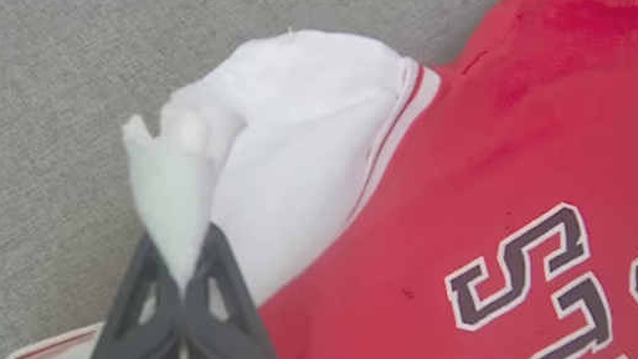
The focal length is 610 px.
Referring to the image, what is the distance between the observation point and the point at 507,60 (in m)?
0.29

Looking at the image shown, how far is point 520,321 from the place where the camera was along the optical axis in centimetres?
24.8

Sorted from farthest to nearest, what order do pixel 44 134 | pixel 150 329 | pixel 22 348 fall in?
pixel 44 134 > pixel 22 348 > pixel 150 329

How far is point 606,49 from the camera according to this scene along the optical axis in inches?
12.03

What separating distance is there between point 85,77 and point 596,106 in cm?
22.5

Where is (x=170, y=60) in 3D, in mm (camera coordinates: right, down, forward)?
(-64, -52, 259)

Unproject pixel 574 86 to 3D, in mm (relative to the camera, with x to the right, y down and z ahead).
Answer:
(112, -42, 294)

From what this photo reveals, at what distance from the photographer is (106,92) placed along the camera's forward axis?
24.7cm

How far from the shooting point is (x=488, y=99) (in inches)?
11.01

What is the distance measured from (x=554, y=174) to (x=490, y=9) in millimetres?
84

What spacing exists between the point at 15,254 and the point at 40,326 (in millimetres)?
29

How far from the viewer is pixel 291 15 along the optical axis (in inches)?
11.07

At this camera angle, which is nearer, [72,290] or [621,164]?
[72,290]

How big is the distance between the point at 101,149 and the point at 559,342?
0.19 meters

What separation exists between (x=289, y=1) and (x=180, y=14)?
5.1 cm

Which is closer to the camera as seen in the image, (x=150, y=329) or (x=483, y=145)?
(x=150, y=329)

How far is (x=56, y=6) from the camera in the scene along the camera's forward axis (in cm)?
26.1

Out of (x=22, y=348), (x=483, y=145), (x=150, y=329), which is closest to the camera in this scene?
(x=150, y=329)

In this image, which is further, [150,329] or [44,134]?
[44,134]

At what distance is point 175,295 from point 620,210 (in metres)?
0.24

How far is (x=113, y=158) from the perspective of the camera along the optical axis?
0.24m

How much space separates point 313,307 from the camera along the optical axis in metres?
0.23

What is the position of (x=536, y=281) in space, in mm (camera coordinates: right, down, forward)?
(85, 40, 256)
